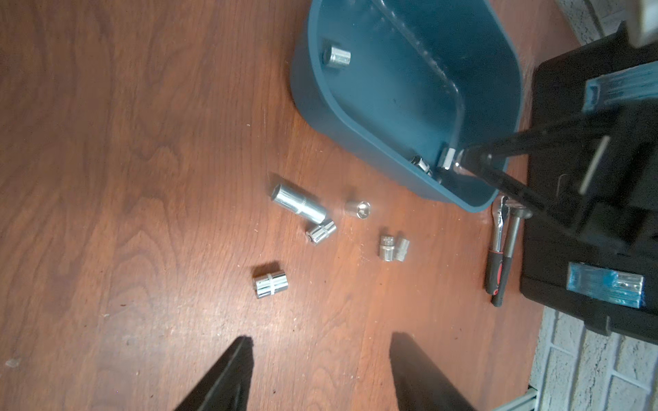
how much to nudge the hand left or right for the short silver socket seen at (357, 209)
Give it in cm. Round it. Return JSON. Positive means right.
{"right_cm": 3}
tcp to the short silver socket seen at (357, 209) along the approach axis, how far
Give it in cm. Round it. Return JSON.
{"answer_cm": 14}
